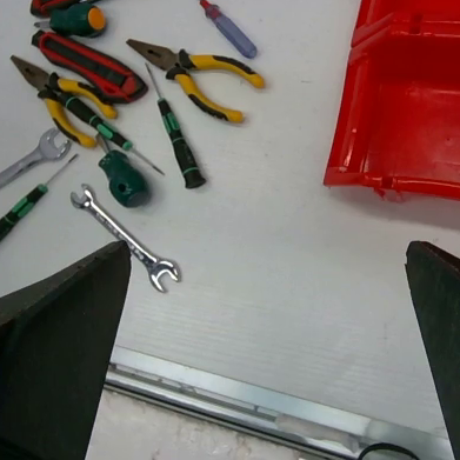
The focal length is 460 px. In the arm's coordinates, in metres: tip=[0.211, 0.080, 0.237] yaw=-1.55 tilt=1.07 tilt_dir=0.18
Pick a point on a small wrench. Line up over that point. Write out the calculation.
Small wrench: pixel (157, 266)
Going straight down, the gripper lands at: (352, 268)
Offset right in the picture ~ -0.180 m
Offset up in the picture ~ 0.005 m
Picture right, in the arm's axes = (cos(yaw), sin(yaw)) = (cos(-1.55), sin(-1.55)) = (0.021, -1.000)
Picture up, in the arm's axes = (-sin(yaw), cos(yaw)) = (1.000, 0.021)
Move = offset right * picture right + offset up * picture up = -0.180 * (0.021, -1.000) + 0.005 * (1.000, 0.021) = (0.001, 0.180) m
Target = tip + move = (0.211, 0.080) + (0.001, 0.180) = (0.212, 0.260) m
Distance to move = sqrt(0.001**2 + 0.180**2) = 0.180 m
Lined up before the move (within 0.02 m)? 0.180 >= 0.02, so no
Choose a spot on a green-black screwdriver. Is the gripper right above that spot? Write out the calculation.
Green-black screwdriver: pixel (0, 230)
Going straight down, the gripper lands at: (352, 268)
Offset right in the picture ~ -0.357 m
Offset up in the picture ~ 0.044 m
Picture right, in the arm's axes = (cos(yaw), sin(yaw)) = (cos(-1.55), sin(-1.55)) = (0.021, -1.000)
Picture up, in the arm's axes = (-sin(yaw), cos(yaw)) = (1.000, 0.021)
Move = offset right * picture right + offset up * picture up = -0.357 * (0.021, -1.000) + 0.044 * (1.000, 0.021) = (0.037, 0.358) m
Target = tip + move = (0.211, 0.080) + (0.037, 0.358) = (0.248, 0.438) m
Distance to move = sqrt(0.037**2 + 0.358**2) = 0.360 m
Lined up (within 0.02 m)? 0.360 >= 0.02, so no
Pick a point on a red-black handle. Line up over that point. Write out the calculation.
Red-black handle: pixel (118, 84)
Going straight down, the gripper lands at: (352, 268)
Offset right in the picture ~ -0.220 m
Offset up in the picture ~ 0.184 m
Picture right, in the arm's axes = (cos(yaw), sin(yaw)) = (cos(-1.55), sin(-1.55)) = (0.021, -1.000)
Picture up, in the arm's axes = (-sin(yaw), cos(yaw)) = (1.000, 0.021)
Move = offset right * picture right + offset up * picture up = -0.220 * (0.021, -1.000) + 0.184 * (1.000, 0.021) = (0.179, 0.224) m
Target = tip + move = (0.211, 0.080) + (0.179, 0.224) = (0.390, 0.304) m
Distance to move = sqrt(0.179**2 + 0.224**2) = 0.287 m
Lined up before the move (within 0.02 m)? 0.287 >= 0.02, so no
